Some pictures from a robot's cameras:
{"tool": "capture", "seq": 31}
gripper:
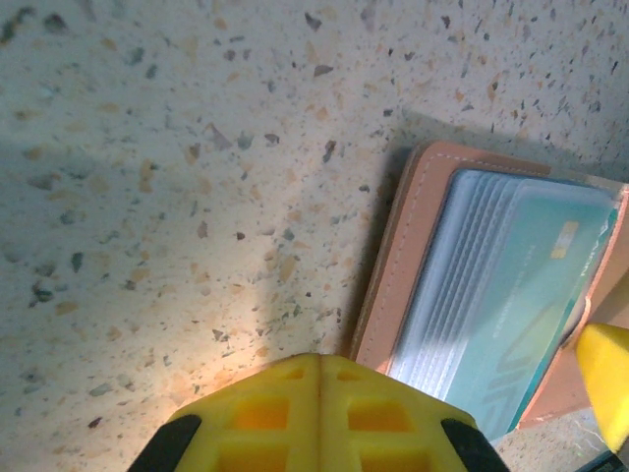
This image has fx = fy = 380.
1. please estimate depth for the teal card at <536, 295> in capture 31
~10.8 cm
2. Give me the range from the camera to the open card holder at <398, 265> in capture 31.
~8.6 cm
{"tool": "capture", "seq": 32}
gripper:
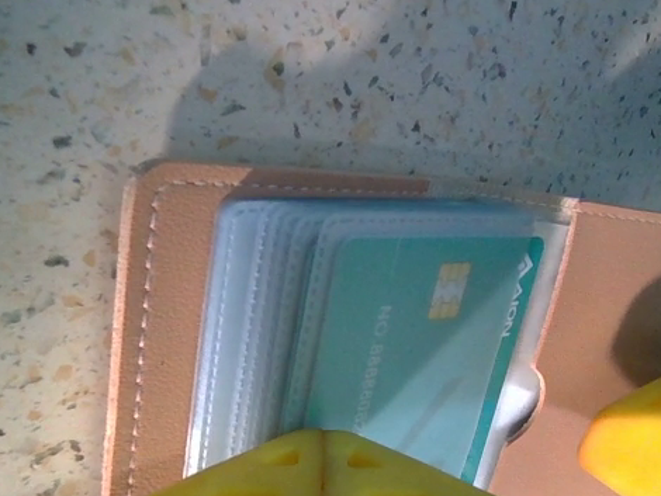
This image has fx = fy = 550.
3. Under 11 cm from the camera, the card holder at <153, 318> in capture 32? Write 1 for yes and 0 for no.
1
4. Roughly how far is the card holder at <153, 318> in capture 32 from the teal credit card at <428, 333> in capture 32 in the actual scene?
~4.9 cm
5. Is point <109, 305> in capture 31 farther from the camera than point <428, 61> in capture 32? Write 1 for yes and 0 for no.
0
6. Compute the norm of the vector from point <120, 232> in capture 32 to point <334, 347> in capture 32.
~3.7 cm
